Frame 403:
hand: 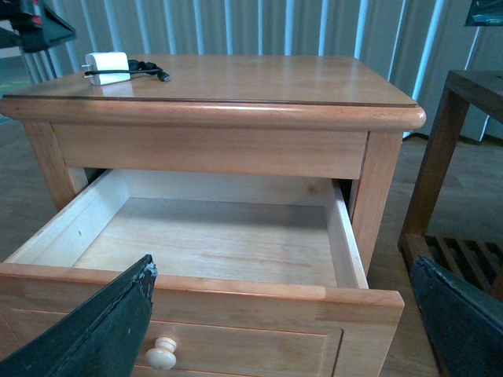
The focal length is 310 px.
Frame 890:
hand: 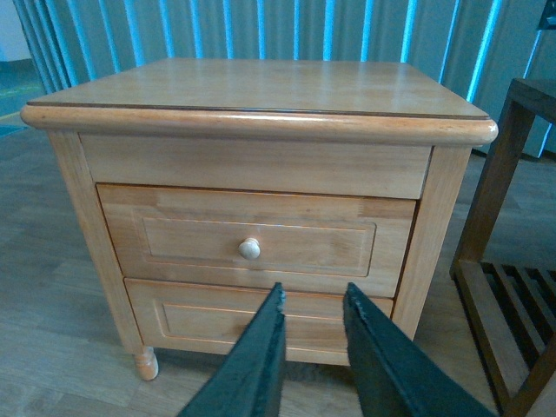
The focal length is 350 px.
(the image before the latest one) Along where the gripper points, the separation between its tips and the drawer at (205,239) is 28 cm.
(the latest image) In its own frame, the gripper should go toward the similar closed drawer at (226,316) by 8 cm left and 31 cm down.
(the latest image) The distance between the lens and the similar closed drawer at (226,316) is 50 cm.
